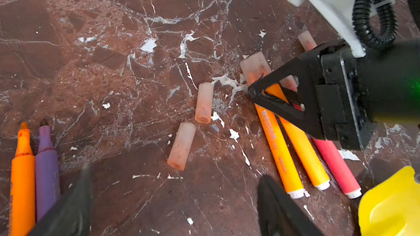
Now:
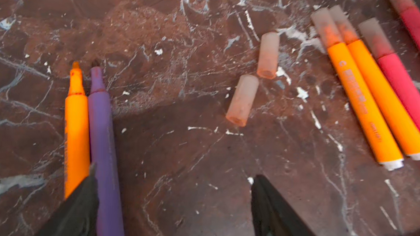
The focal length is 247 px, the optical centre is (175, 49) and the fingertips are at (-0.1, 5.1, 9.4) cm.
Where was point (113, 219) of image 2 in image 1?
out of view
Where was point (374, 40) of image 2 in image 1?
[288, 84]
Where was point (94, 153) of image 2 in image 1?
[40, 212]
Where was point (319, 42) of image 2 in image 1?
[247, 87]
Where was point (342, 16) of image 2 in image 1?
[265, 64]
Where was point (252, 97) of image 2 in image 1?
[190, 142]
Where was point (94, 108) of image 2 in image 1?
[41, 167]
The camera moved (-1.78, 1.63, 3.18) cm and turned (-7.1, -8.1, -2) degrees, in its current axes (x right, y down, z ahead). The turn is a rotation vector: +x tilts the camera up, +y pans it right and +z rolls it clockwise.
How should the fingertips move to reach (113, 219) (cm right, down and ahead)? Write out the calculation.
In image 1: out of view, so can't triangulate
Depth by eye ≈ 14.6 cm
Right of the camera ≈ -3.6 cm
Down from the camera ≈ 9.4 cm
Offset = (right, down, depth) - fingertips = (-3.6, 9.4, 14.6) - (-0.1, 5.1, 9.4) = (-3.5, 4.3, 5.2) cm
If I closed now, would that point be between the fingertips? no
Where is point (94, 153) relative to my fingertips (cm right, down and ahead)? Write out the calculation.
In image 1: (40, 212)
Lens distortion: small
Corrected for the turn = (40, 212) rotated by (7.1, 8.1, 2) degrees = (85, 159)
Parallax in x = 85 - 94 = -9 px, too small to triangulate
Depth by eye ≈ 15.9 cm
Right of the camera ≈ -5.2 cm
Down from the camera ≈ 6.3 cm
Offset = (right, down, depth) - fingertips = (-5.2, 6.3, 15.9) - (-0.1, 5.1, 9.4) = (-5.1, 1.2, 6.5) cm
If I closed now, would that point be between the fingertips? no
